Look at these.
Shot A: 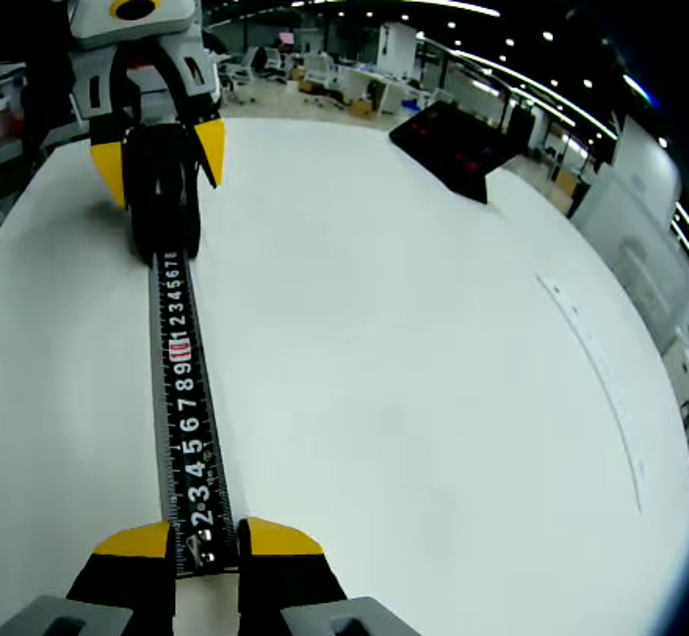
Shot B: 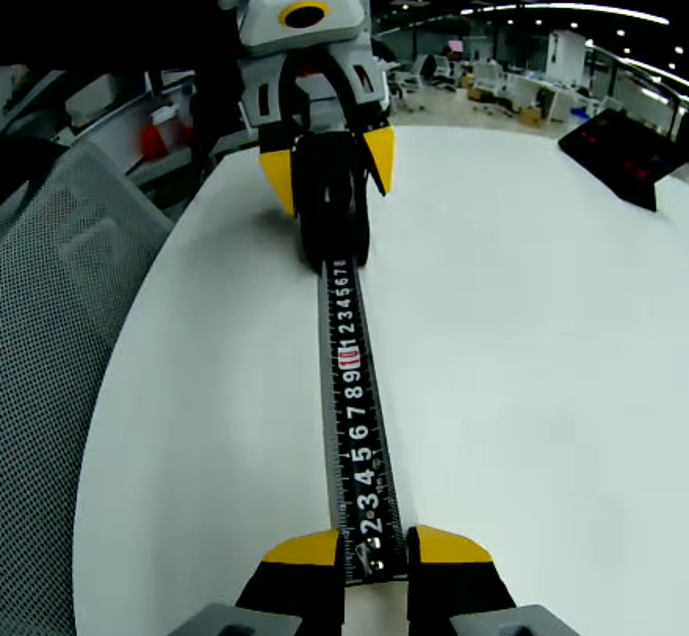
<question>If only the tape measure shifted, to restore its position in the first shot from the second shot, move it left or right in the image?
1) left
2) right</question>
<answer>1)</answer>
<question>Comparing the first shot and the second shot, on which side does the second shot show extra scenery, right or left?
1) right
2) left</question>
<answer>2)</answer>
